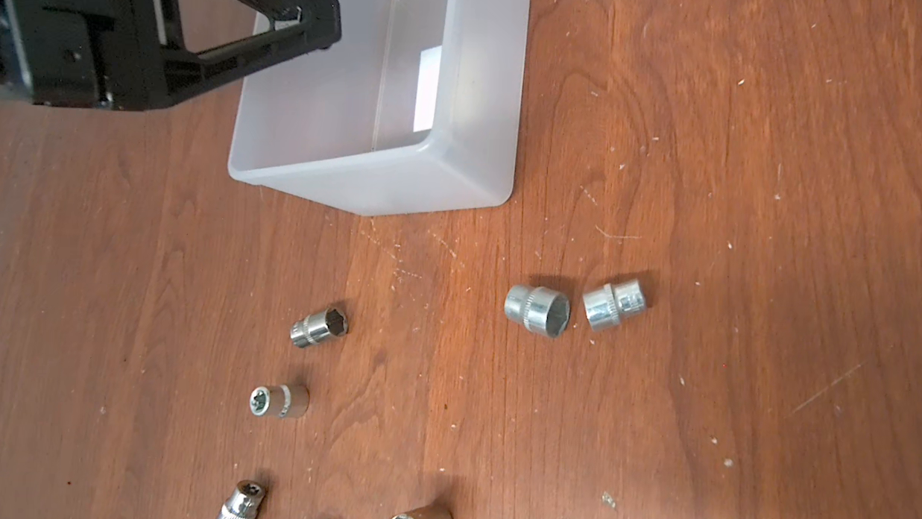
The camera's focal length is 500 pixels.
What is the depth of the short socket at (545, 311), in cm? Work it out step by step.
Real size ≈ 2.8 cm
Edge pixels: (505, 298), (568, 319)
Size in the image = sqrt((568 - 505)^2 + (319 - 298)^2) = 66 px
Depth = focal length * real size / size in the image = 500 * 2.8 / 66 = 21.2 cm
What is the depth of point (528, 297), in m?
0.207
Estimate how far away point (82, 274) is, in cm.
40.2
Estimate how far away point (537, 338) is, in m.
0.220
